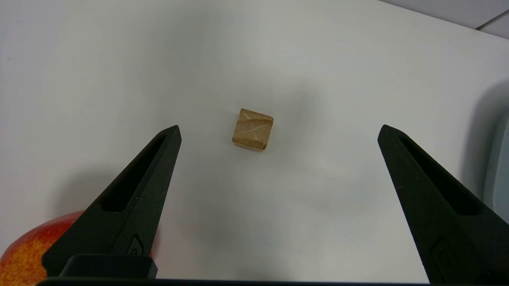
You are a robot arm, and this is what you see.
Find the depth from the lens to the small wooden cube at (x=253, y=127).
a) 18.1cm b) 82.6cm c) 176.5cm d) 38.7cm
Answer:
a
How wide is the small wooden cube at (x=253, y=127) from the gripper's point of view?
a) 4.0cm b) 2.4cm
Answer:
b
